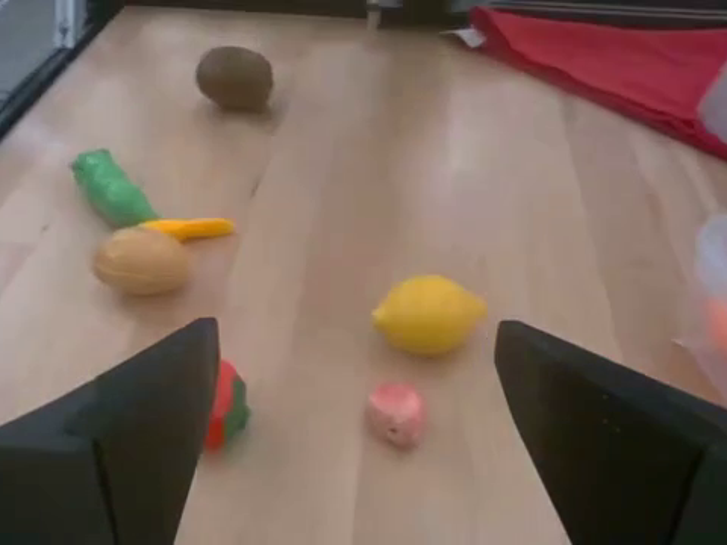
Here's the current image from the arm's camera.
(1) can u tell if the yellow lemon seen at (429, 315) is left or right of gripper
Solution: Right, judging by the image.
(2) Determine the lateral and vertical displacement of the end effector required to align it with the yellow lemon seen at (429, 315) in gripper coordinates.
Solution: Go 2.1 inches to the right and 2.2 inches down.
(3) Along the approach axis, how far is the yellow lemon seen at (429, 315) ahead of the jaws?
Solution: It's 5.3 inches.
